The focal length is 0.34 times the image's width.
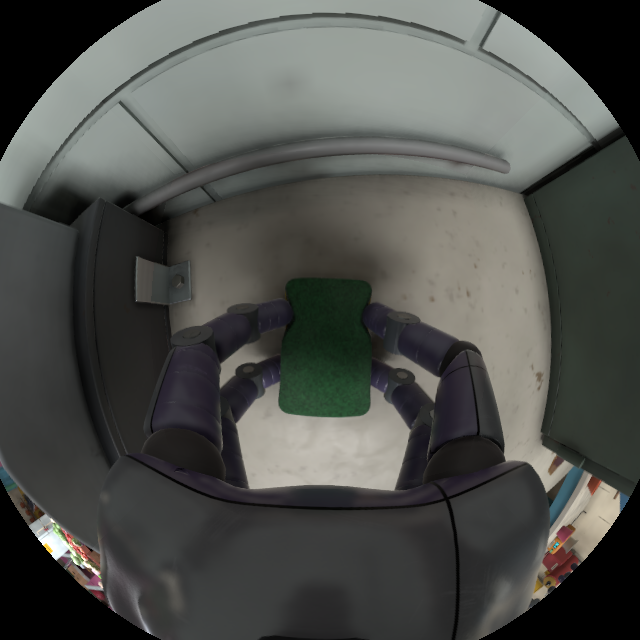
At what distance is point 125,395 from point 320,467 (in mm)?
183

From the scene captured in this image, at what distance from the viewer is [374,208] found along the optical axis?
0.17 meters

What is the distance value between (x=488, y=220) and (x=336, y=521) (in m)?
0.28

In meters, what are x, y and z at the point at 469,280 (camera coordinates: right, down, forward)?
(0.145, -0.038, 0.172)

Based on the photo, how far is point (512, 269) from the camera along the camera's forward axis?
17.0cm

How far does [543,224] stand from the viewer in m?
0.15

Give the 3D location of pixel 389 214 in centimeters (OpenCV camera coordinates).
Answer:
(6.4, -9.7, 17.4)

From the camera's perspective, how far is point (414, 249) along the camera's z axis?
174 mm

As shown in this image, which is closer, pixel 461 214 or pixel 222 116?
pixel 222 116

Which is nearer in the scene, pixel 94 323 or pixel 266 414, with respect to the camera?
pixel 94 323

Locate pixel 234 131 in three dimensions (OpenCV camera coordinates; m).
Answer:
(-0.060, -0.132, 0.102)

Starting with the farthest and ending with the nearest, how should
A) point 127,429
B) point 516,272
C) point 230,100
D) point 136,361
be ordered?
point 516,272, point 136,361, point 127,429, point 230,100

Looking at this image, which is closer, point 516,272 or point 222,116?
point 222,116

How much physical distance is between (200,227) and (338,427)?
0.23 meters

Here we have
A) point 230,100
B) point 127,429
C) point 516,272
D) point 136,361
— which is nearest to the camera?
point 230,100

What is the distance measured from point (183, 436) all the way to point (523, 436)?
1.194 ft

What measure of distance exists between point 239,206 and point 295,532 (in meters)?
0.22

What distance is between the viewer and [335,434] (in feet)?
0.58

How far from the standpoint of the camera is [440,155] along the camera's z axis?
12.2cm

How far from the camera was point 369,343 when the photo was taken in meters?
0.14

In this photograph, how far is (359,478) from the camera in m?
0.17

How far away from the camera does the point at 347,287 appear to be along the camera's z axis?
0.14 meters

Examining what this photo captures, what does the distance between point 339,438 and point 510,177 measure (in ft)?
1.17
